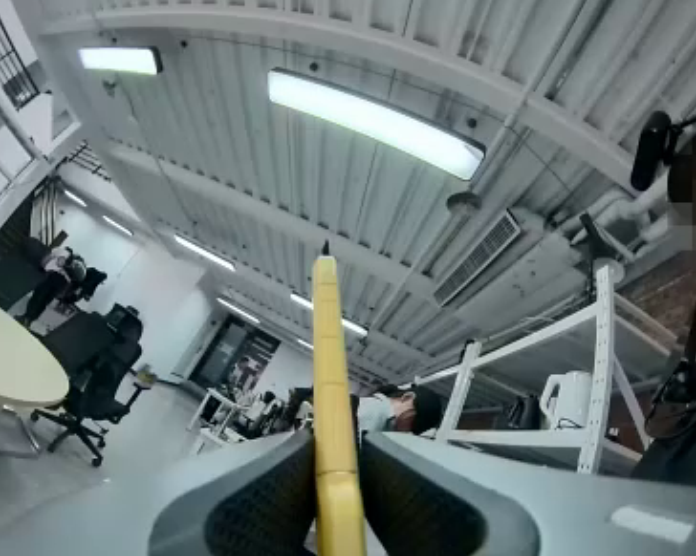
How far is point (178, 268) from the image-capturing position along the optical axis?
5.164 m

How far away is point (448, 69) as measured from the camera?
1123 mm

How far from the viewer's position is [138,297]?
4.780 metres

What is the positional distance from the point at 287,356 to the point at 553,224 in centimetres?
488.9

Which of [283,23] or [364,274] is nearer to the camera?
[283,23]

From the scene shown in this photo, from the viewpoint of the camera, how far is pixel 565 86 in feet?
3.496

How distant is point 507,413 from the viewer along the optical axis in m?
1.301

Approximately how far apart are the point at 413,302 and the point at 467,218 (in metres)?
1.528

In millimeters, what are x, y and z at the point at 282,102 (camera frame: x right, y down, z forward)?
(-359, -985, 1447)

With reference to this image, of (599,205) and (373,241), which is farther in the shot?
(373,241)

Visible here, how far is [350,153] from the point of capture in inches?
80.63

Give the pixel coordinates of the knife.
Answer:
[329, 415]

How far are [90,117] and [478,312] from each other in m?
5.349

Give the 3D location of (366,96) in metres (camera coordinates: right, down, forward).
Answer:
(0.092, -0.873, 1.260)

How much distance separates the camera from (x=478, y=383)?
1.742 metres

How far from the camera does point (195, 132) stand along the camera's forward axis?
253.9 centimetres

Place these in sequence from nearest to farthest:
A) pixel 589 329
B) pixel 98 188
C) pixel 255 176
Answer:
pixel 589 329, pixel 255 176, pixel 98 188

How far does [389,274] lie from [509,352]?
5.619 ft
